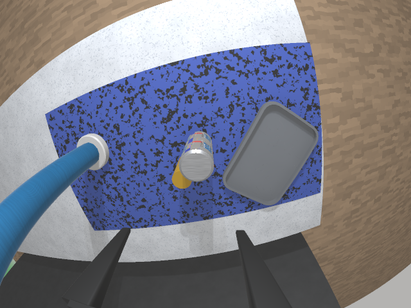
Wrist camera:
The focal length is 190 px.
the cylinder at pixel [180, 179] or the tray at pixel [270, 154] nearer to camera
cylinder
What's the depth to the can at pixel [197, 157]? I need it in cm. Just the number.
27.5
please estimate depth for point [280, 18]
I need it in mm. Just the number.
314
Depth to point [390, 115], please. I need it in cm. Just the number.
109.4
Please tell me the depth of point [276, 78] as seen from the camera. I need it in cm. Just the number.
35.9
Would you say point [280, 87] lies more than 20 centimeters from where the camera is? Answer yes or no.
yes
